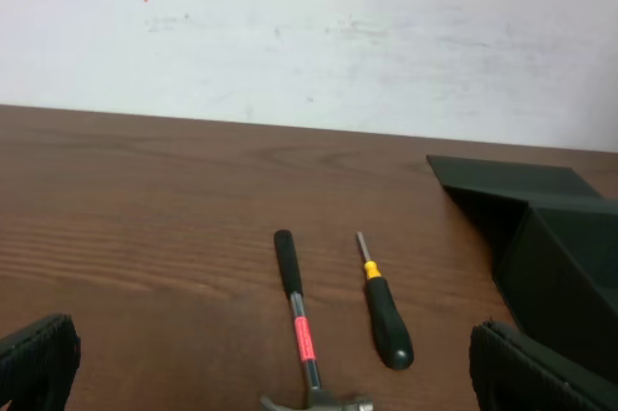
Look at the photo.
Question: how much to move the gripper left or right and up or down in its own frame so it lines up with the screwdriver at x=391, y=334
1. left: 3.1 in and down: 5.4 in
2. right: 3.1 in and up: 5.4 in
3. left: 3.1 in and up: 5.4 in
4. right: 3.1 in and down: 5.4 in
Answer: 4. right: 3.1 in and down: 5.4 in

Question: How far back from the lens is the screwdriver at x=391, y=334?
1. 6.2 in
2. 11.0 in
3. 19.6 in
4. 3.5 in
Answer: 2. 11.0 in

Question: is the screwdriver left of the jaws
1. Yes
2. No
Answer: 2. No

